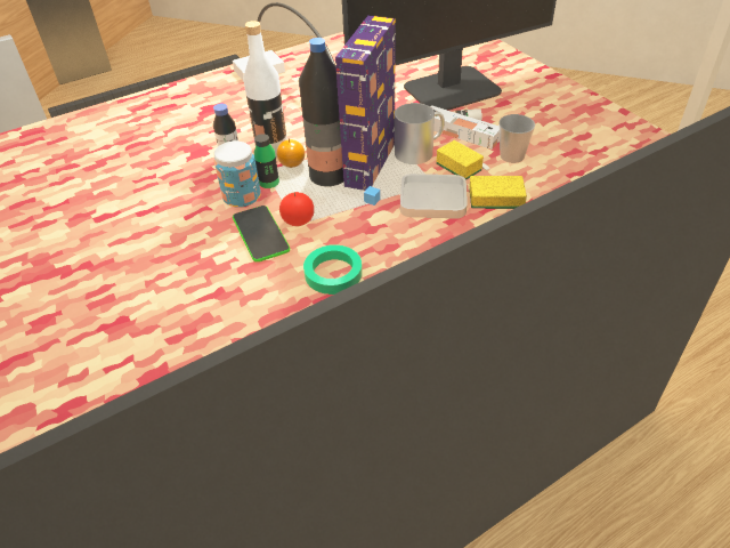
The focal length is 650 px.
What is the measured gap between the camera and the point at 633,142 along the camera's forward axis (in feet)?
4.985

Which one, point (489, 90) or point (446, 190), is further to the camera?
point (489, 90)

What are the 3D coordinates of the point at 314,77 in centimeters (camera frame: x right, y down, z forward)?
(-9.8, -38.1, 126.2)

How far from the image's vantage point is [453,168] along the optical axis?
1.440 metres

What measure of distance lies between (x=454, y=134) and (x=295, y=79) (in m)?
0.505

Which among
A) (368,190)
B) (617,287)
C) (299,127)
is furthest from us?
(299,127)

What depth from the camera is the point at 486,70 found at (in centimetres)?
178.9

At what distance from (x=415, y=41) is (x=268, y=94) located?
406 mm

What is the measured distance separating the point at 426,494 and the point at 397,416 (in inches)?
14.41

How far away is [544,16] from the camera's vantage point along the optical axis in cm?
169.2

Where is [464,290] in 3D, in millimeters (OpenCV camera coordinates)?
(149, 25, 966)

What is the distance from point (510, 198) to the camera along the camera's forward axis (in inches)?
52.64

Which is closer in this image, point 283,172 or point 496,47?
point 283,172

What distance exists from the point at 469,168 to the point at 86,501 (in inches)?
38.71

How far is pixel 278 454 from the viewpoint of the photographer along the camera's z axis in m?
0.951

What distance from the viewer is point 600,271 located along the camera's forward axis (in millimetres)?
1188

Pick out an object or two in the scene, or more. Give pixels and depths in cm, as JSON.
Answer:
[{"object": "bottle", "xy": [321, 117], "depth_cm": 131.0}, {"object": "mug", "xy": [415, 136], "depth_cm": 142.8}, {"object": "box", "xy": [366, 101], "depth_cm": 126.3}]

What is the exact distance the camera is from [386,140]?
1458mm
